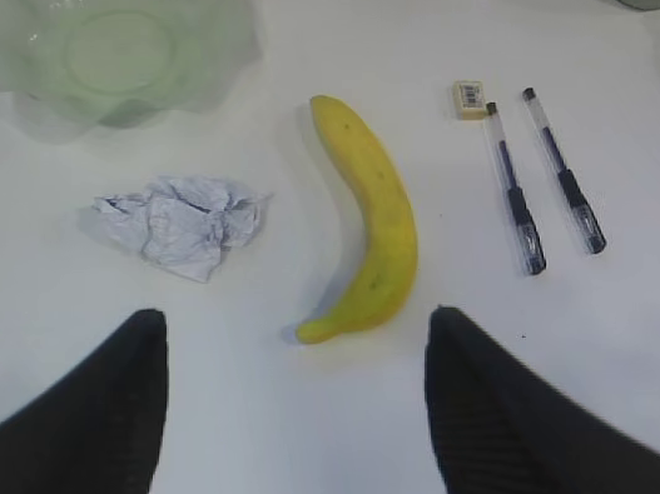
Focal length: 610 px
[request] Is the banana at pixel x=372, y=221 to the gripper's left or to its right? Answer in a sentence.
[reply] From the hand's current position, the banana at pixel x=372, y=221 is to the right.
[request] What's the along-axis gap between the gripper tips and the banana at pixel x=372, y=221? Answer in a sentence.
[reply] Moving straight along its axis, the tool tip reaches the level of the banana at pixel x=372, y=221 after 28 centimeters.
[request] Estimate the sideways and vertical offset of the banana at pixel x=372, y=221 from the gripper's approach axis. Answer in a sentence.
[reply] The sideways and vertical offset from the gripper's axis to the banana at pixel x=372, y=221 is 5 centimeters right and 10 centimeters down.
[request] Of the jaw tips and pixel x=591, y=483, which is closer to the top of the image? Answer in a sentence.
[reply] The jaw tips are closer to the top edge than pixel x=591, y=483.
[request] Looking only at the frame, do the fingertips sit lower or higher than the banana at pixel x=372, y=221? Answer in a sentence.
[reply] In the frame, the fingertips appear lower than the banana at pixel x=372, y=221.
